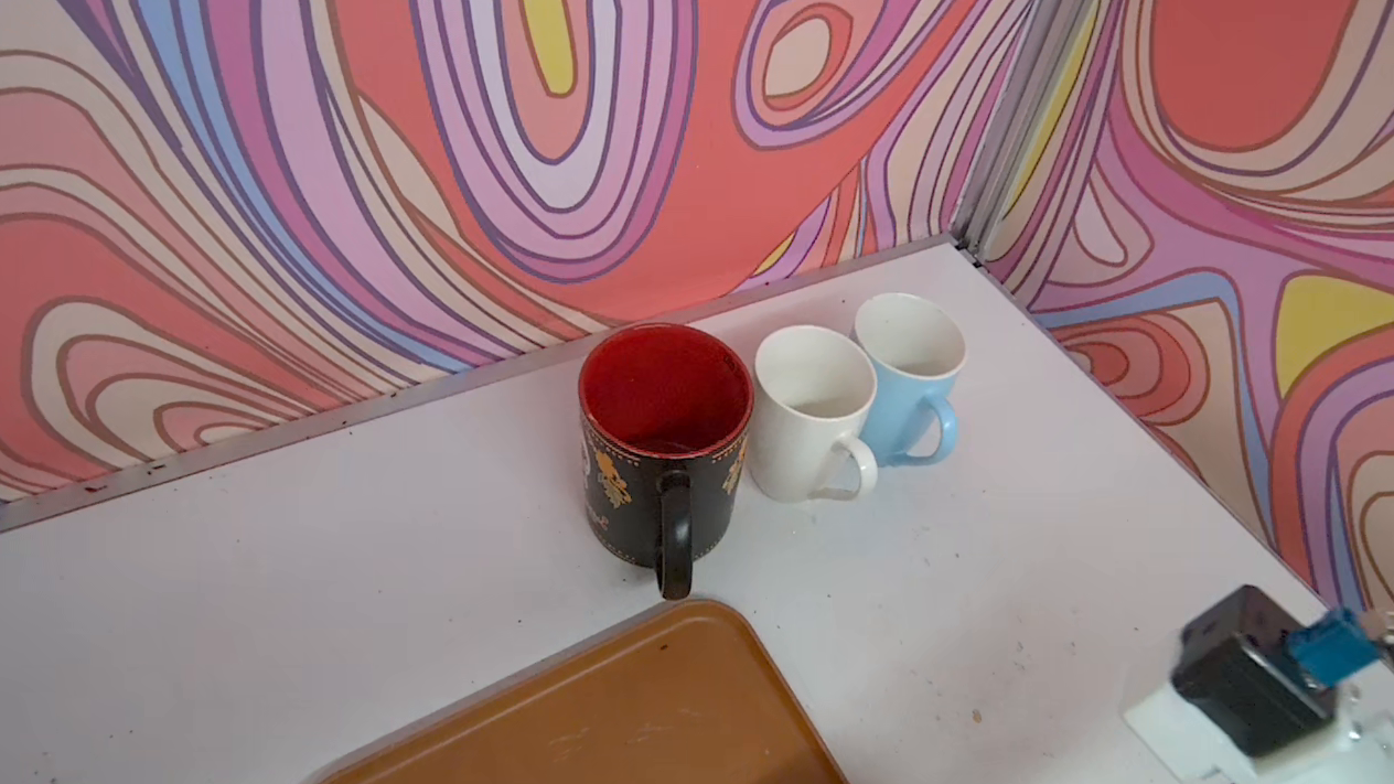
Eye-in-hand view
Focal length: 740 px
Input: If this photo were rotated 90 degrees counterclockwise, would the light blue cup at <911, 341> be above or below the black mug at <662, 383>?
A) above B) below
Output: A)
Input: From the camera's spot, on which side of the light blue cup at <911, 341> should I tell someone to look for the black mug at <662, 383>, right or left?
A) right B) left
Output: B)
